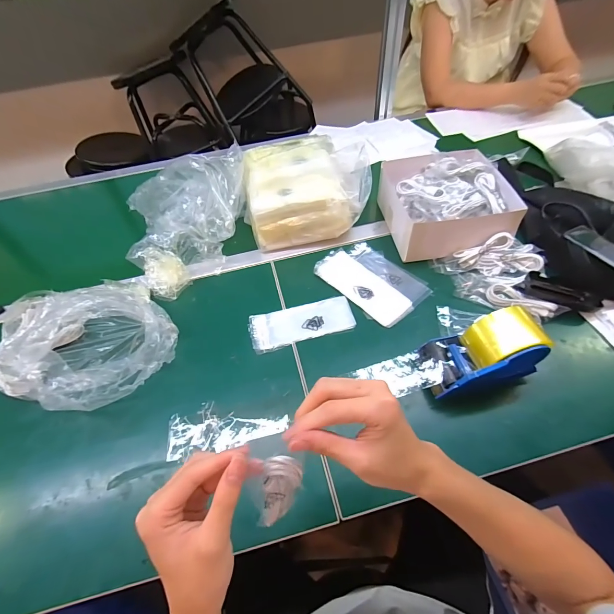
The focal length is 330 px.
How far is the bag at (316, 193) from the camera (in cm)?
67.4
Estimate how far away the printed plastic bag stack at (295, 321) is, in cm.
55.3
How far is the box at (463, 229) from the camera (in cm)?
63.7
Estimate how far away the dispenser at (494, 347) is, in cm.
44.3
